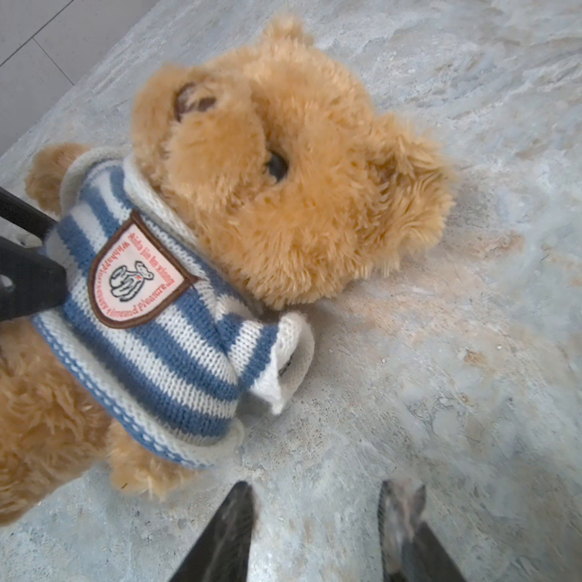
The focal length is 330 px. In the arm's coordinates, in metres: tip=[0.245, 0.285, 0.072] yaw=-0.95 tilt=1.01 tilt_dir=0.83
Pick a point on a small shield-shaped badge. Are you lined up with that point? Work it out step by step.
Small shield-shaped badge: pixel (136, 274)
Going straight down, the gripper lands at: (348, 503)
Error right in the picture ≈ -0.059 m
Error up in the picture ≈ 0.070 m
Picture right, in the arm's axes = (cos(yaw), sin(yaw)) = (cos(-0.95), sin(-0.95)) = (0.582, -0.813)
Picture up, in the arm's axes = (-sin(yaw), cos(yaw)) = (0.813, 0.582)
Move = error right × picture right + error up × picture up = -0.059 × (0.582, -0.813) + 0.070 × (0.813, 0.582) = (0.023, 0.089) m
Target = tip + move = (0.245, 0.285) + (0.023, 0.089) = (0.268, 0.374) m
Distance to move = √(0.023² + 0.089²) = 0.092 m
Lined up (within 0.02 m)? 0.092 ≥ 0.02, so no
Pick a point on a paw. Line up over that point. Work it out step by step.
Paw: pixel (143, 473)
Going straight down, the gripper lands at: (348, 503)
Error right in the picture ≈ -0.065 m
Error up in the picture ≈ 0.009 m
Picture right, in the arm's axes = (cos(yaw), sin(yaw)) = (cos(-0.95), sin(-0.95)) = (0.582, -0.813)
Picture up, in the arm's axes = (-sin(yaw), cos(yaw)) = (0.813, 0.582)
Move = error right × picture right + error up × picture up = -0.065 × (0.582, -0.813) + 0.009 × (0.813, 0.582) = (-0.031, 0.058) m
Target = tip + move = (0.245, 0.285) + (-0.031, 0.058) = (0.214, 0.343) m
Distance to move = √((-0.031)² + 0.058²) = 0.066 m
Lined up before moving (within 0.02 m)? 0.066 ≥ 0.02, so no
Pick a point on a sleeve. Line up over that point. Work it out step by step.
Sleeve: pixel (280, 353)
Going straight down, the gripper lands at: (348, 503)
Error right in the picture ≈ -0.012 m
Error up in the picture ≈ 0.047 m
Picture right, in the arm's axes = (cos(yaw), sin(yaw)) = (cos(-0.95), sin(-0.95)) = (0.582, -0.813)
Picture up, in the arm's axes = (-sin(yaw), cos(yaw)) = (0.813, 0.582)
Move = error right × picture right + error up × picture up = -0.012 × (0.582, -0.813) + 0.047 × (0.813, 0.582) = (0.031, 0.037) m
Target = tip + move = (0.245, 0.285) + (0.031, 0.037) = (0.276, 0.322) m
Distance to move = √(0.031² + 0.037²) = 0.048 m
Lined up before moving (within 0.02 m)? 0.048 ≥ 0.02, so no
